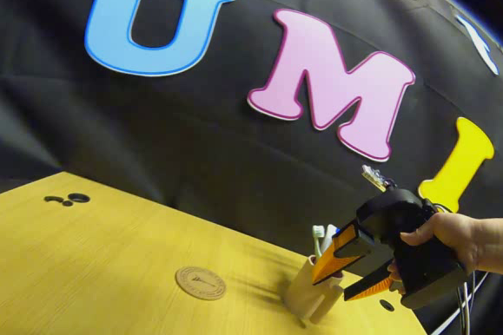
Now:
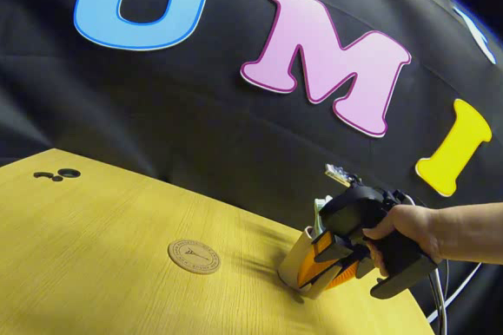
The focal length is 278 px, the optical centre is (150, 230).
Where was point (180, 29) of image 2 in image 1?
[189, 55]
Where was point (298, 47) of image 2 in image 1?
[304, 72]
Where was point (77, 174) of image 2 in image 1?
[87, 199]
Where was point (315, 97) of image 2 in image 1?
[321, 123]
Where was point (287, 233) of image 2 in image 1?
[292, 259]
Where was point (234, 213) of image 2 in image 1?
[241, 240]
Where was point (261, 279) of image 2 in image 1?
[265, 304]
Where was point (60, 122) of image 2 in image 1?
[70, 146]
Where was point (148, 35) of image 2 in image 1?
[158, 60]
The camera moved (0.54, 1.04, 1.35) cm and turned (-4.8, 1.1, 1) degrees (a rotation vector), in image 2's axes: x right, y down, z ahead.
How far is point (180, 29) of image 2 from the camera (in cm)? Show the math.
Match in image 1: (189, 55)
Lens distortion: too large to triangulate
Depth ≈ 42.2 cm
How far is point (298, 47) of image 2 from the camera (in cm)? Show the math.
Match in image 1: (304, 72)
Lens distortion: too large to triangulate
Depth ≈ 38.5 cm
